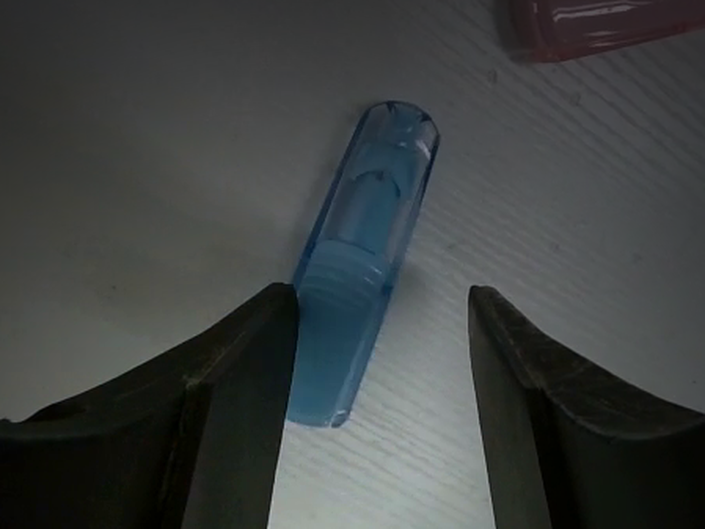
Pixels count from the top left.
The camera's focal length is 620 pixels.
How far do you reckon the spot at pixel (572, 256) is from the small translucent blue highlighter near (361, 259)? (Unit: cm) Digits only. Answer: 6.6
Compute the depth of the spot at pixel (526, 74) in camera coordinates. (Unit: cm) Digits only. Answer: 15.6
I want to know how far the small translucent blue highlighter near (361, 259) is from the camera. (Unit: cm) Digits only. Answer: 14.6
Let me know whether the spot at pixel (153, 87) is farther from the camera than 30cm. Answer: no
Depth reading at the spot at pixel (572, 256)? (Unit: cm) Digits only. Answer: 17.2
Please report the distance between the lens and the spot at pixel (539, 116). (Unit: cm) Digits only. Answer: 16.0
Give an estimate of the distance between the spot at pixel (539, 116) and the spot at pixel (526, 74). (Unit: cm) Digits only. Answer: 1.2
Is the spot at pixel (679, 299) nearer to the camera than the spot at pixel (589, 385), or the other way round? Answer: spot at pixel (589, 385)
